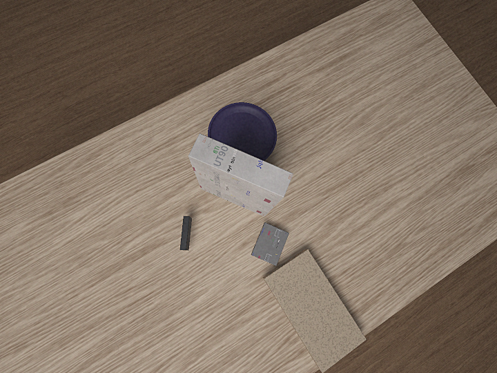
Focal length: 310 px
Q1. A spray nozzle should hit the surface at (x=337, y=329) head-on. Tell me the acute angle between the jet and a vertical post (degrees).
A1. 0

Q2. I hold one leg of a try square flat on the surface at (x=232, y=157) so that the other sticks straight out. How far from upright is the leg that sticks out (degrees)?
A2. 0

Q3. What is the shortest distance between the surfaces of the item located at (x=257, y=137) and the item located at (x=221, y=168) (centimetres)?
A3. 3

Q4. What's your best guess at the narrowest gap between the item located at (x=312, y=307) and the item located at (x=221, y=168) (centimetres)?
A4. 10

